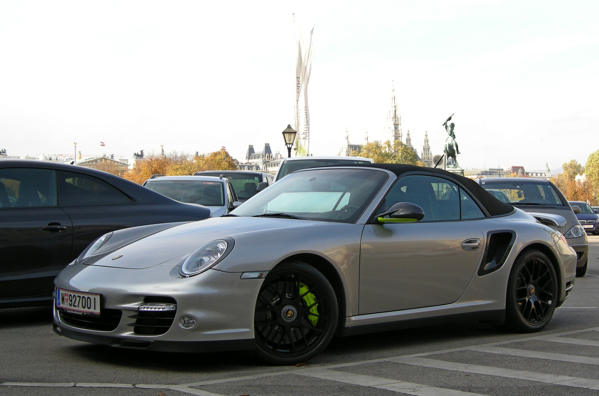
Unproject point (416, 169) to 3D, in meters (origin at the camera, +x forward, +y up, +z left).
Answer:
(5.28, 0.23, -0.94)

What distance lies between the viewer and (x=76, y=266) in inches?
179

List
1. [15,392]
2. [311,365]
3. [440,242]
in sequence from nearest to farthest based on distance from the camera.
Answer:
[15,392] → [311,365] → [440,242]

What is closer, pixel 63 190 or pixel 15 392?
pixel 15 392

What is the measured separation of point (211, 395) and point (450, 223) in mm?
2550

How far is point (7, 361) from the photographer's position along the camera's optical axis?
418cm

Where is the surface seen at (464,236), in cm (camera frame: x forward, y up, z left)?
(510, -30, -127)

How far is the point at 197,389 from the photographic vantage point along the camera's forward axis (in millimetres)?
3496

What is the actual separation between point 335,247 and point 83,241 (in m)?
2.55

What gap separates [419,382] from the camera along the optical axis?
371 centimetres

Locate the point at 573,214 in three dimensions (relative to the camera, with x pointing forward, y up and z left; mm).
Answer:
(10719, -274, -4462)

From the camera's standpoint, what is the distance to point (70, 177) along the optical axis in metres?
5.97

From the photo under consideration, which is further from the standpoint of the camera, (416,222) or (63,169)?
(63,169)

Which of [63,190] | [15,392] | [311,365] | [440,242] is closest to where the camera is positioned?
[15,392]

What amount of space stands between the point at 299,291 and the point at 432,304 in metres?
1.24

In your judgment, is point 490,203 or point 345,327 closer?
point 345,327

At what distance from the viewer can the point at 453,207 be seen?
5.30 metres

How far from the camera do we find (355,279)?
14.4 ft

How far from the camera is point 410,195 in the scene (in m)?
5.08

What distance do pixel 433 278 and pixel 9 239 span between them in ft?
11.2

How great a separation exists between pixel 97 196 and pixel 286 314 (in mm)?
2744

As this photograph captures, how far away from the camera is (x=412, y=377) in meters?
3.85

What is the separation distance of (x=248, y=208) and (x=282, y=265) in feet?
4.15
